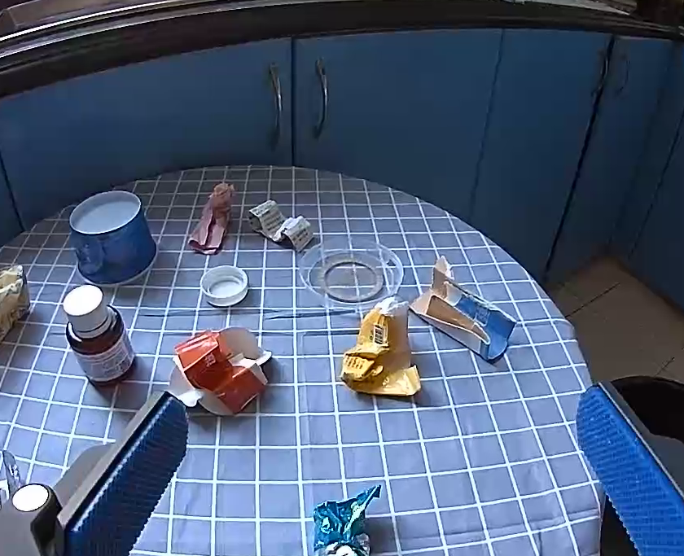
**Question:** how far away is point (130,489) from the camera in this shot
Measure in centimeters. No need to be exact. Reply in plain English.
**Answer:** Seen from the camera, point (130,489) lies at a depth of 9 centimeters.

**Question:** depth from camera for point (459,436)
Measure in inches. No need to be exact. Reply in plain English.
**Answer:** In camera coordinates, point (459,436) has a depth of 13 inches.

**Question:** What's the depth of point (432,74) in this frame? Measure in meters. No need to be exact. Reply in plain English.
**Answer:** In this image, the depth of point (432,74) is roughly 0.71 meters.

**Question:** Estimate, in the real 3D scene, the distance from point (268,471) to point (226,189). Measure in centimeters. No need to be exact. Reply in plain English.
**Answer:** A string stretched from point (268,471) to point (226,189) would measure 27 centimeters.

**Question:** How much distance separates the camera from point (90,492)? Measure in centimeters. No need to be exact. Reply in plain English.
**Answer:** Seen from the camera, point (90,492) lies at a depth of 7 centimeters.

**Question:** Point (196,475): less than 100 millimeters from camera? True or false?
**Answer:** False

